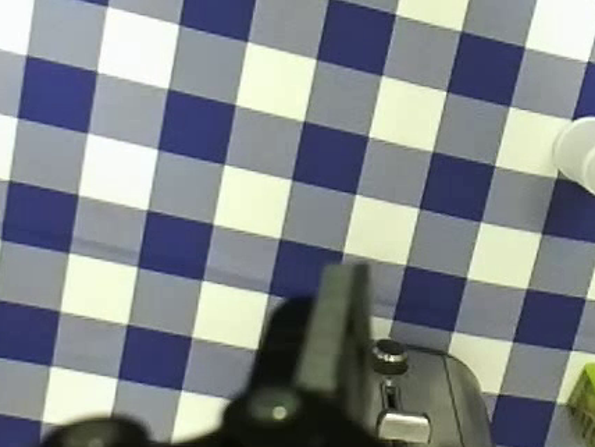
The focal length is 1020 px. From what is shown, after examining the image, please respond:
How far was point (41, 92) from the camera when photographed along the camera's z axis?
0.652m

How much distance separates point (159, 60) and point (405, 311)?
0.227m

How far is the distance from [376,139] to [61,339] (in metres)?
0.242

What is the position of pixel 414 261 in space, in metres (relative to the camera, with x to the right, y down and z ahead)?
(0.079, 0.025, 0.676)

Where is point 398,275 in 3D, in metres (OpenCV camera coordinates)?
(0.068, 0.034, 0.679)

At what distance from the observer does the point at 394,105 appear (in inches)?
25.47

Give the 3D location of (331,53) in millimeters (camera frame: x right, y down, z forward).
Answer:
(22, -106, 639)

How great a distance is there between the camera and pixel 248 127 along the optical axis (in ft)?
2.145

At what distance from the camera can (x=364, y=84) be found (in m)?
0.644

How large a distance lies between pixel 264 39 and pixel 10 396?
0.949 feet

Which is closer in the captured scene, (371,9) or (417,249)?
(371,9)

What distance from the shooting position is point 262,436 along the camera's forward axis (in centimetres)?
11.3

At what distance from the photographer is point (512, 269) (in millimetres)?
675

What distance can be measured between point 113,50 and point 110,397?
0.755 ft

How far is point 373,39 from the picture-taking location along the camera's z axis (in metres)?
0.636

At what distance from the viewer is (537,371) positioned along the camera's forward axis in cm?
69.5

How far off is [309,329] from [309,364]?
12 mm

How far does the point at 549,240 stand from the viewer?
0.669 meters

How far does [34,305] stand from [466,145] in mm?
297
